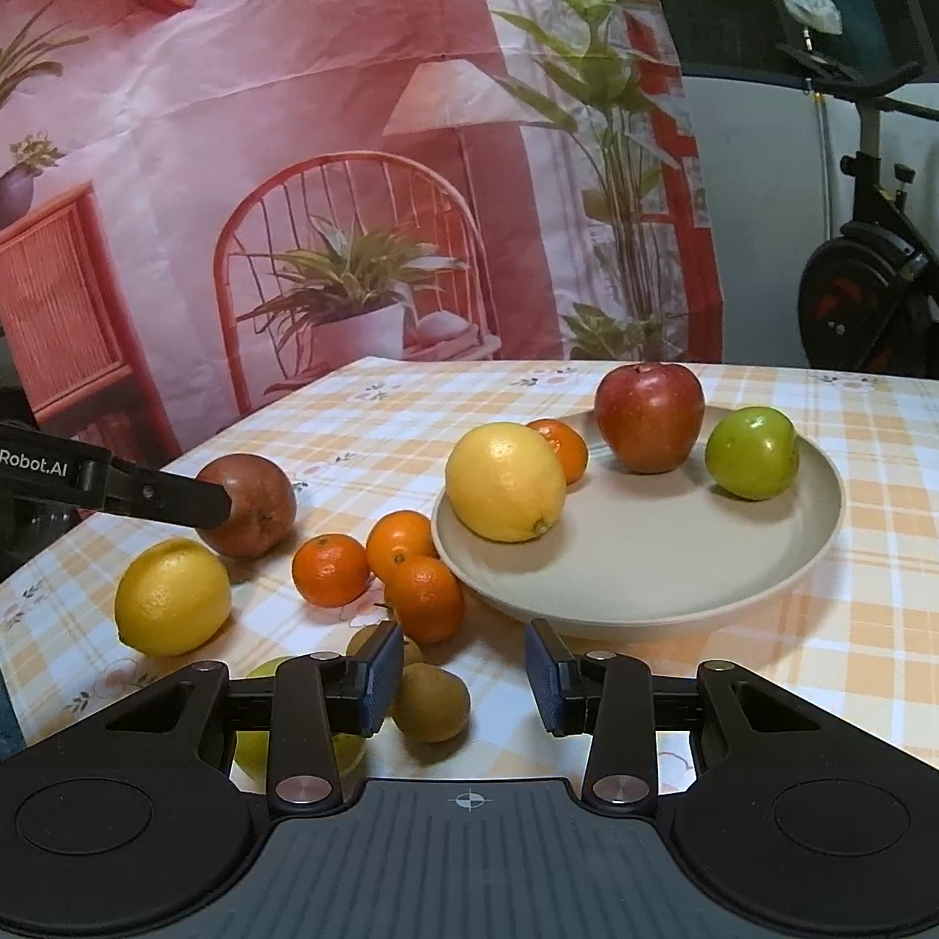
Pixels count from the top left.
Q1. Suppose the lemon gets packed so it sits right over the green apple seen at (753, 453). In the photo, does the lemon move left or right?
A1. Right.

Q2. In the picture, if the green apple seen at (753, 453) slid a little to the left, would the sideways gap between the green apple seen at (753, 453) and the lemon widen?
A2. No.

